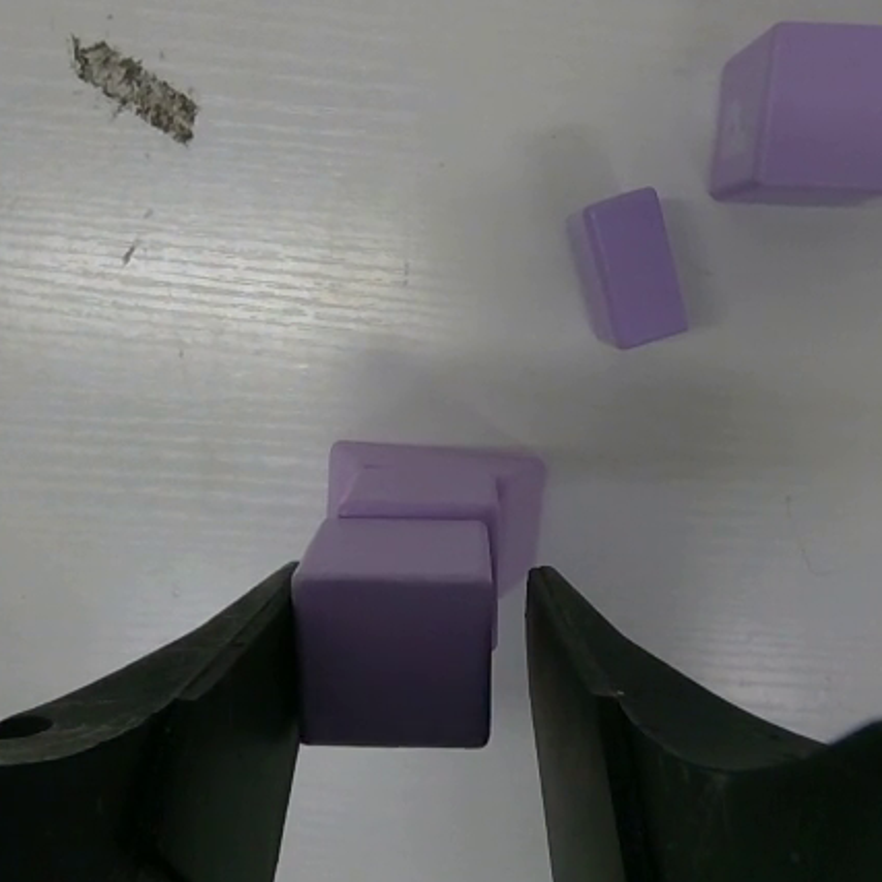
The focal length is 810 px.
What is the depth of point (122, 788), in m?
0.064
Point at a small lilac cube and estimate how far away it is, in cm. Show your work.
Position in the image: (618, 234)
Endpoints: (609, 199), (645, 343)
Span in pixels = sqrt((645 - 609)^2 + (343 - 199)^2) = 148 px
True span ≈ 2.9 cm
Depth = focal length * true span / span in pixels = 810 * 2.9 / 148 = 15.9 cm
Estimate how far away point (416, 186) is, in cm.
18.6
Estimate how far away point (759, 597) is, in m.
0.208
